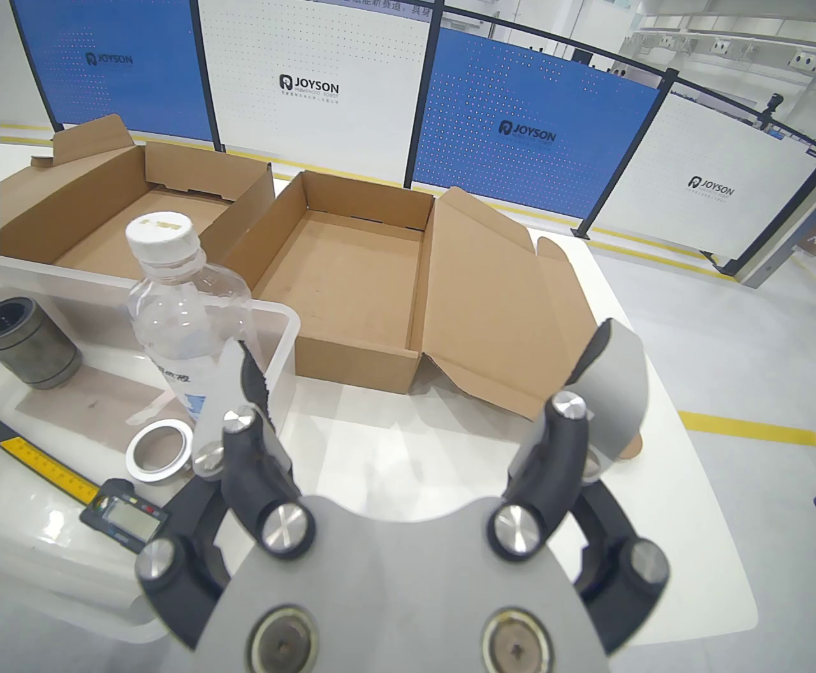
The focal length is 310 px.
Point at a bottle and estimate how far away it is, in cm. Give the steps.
Pixel: (188, 304)
Endpoints: (137, 339), (233, 272)
Size in the image = sqrt((233 - 137)^2 + (339 - 272)^2) = 117 px
Actual size: about 6.3 cm
Depth = focal length * actual size / size in the image = 310 * 6.3 / 117 = 16.7 cm
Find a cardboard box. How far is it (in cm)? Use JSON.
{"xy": [89, 183], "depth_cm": 38.0}
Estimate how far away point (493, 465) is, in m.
0.282
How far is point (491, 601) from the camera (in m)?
0.049
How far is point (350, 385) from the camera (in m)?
0.311
